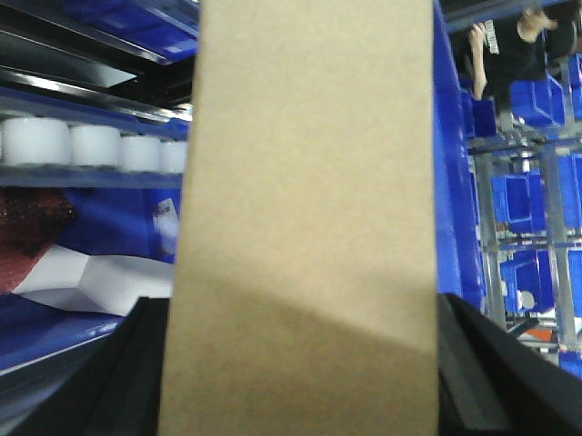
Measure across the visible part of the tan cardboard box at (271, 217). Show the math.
Physical size ≈ 5.1 cm
Endpoints: (182, 217), (434, 217)
Apparent size = 434 - 182 = 252 px
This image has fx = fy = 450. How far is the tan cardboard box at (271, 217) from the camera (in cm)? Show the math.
Depth = focal length · physical size / apparent size = 450 · 5.1 / 252 = 9.1 cm
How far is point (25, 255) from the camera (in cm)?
73.5
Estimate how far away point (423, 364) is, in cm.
8.4
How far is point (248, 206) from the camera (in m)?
0.09
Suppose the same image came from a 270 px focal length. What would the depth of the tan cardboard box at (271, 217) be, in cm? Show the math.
Depth = focal length · physical size / apparent size = 270 · 5.1 / 252 = 5.5 cm
